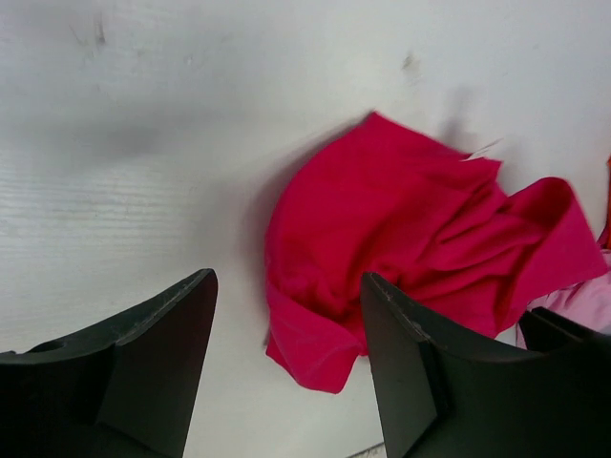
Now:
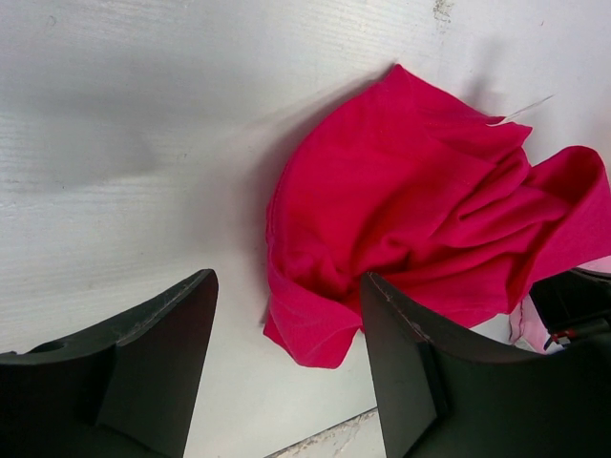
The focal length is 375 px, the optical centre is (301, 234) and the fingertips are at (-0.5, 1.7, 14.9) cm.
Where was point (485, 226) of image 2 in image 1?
[467, 250]
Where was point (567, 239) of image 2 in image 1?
[547, 261]
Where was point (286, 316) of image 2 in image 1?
[285, 332]
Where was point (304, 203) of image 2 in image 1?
[299, 230]
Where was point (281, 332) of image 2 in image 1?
[281, 350]
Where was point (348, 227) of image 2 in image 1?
[342, 253]
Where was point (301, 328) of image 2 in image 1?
[299, 344]
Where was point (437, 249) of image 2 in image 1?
[425, 272]
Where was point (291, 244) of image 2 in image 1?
[287, 265]
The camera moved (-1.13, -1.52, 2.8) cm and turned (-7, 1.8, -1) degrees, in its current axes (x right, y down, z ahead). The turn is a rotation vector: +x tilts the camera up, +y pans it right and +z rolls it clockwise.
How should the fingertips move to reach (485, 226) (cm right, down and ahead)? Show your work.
Same point in image 1: (467, 250)
Lens distortion: small
With the camera's turn undone = (467, 250) rotated by (7, -1.8, 1) degrees = (453, 207)
Disparity in x = 453 - 485 = -32 px
Pixels from centre = 453 - 301 = 152 px
Depth = (focal length · move right - pixels from centre · move ahead) / disparity = (375 · (-1.13) - 152 · 2.8) / (-32) = (-423.75 - 425.6) / (-32) = -849.35 / (-32) = 26.5 cm
Right of the camera ≈ 13.2 cm
Down from the camera ≈ -0.6 cm
From the fingertips = (right, down, depth) - fingertips = (13.2, -0.6, 26.5) - (-0.5, 1.7, 14.9) = (13.7, -2.3, 11.6) cm
If I closed now, would that point be between the fingertips? no
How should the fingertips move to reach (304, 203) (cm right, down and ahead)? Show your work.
Same point in image 1: (299, 230)
Lens distortion: small
With the camera's turn undone = (299, 230) rotated by (7, -1.8, 1) degrees = (288, 184)
Disparity in y = 184 - 203 = -19 px
Pixels from centre = 184 - 234 = -50 px
Depth = (focal length · move down - pixels from centre · move ahead) / disparity = (375 · (-1.52) - (-50) · 2.8) / (-19) = (-570 - (-140)) / (-19) = -430 / (-19) = 22.6 cm
Right of the camera = (x - centre x) · depth / focal length = (304 - 301) · 22.6 / 375 = 0.2 cm
Down from the camera = (y - centre y) · depth / focal length = (203 - 234) · 22.6 / 375 = -1.9 cm
From the fingertips = (right, down, depth) - fingertips = (0.2, -1.9, 22.6) - (-0.5, 1.7, 14.9) = (0.7, -3.6, 7.7) cm
If I closed now, would that point be between the fingertips? no
